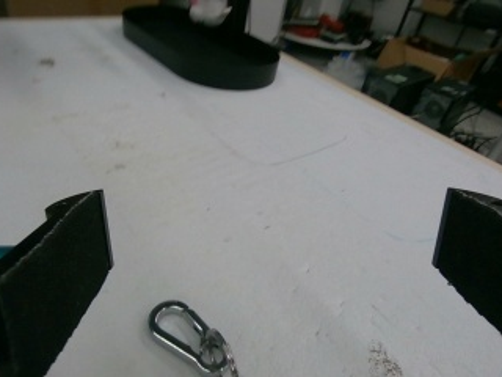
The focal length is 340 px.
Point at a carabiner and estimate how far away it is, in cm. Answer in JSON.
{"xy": [214, 360], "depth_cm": 15.7}
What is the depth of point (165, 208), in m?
0.24
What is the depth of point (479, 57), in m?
2.18
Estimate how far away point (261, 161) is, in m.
0.31
